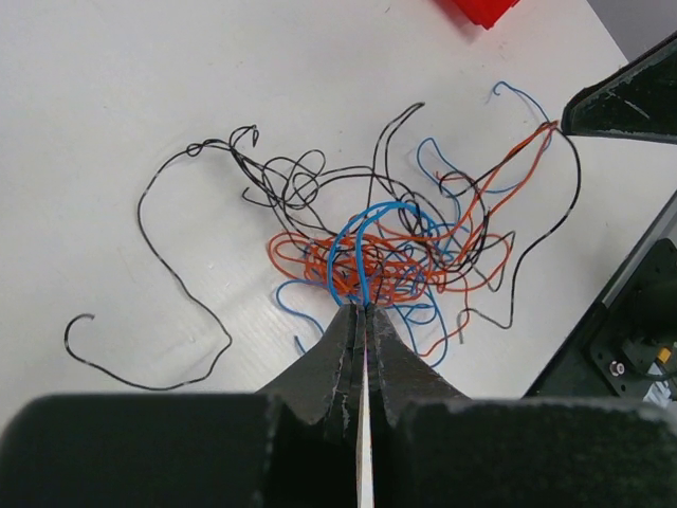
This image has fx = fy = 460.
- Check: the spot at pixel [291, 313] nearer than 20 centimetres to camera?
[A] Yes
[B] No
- [B]
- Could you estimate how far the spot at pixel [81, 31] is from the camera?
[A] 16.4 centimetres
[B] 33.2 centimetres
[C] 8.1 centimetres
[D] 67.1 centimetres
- [B]
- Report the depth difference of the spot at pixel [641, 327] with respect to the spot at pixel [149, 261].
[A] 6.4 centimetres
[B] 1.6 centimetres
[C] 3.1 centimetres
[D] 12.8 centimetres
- [D]
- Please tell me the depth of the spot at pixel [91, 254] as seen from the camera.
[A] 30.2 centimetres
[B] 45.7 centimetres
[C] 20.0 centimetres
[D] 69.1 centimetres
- [A]
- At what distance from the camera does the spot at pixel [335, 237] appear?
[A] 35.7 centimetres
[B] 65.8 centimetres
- [A]
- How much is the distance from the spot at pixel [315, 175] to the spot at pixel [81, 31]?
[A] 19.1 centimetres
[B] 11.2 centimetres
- [A]
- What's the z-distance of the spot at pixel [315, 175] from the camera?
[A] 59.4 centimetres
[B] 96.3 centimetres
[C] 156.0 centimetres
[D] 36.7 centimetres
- [D]
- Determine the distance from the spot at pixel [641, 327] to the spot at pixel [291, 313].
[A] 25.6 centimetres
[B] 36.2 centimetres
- [B]
